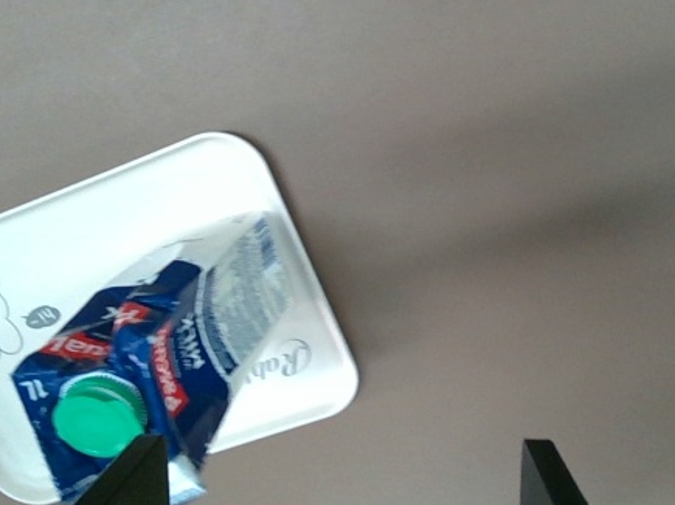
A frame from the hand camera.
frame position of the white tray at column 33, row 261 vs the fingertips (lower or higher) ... Higher.
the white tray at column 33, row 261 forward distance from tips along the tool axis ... 26 centimeters.
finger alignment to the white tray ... 24 centimeters to the left, 1 centimeter up.
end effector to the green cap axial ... 6 centimeters.
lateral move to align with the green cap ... 10 centimeters to the left.
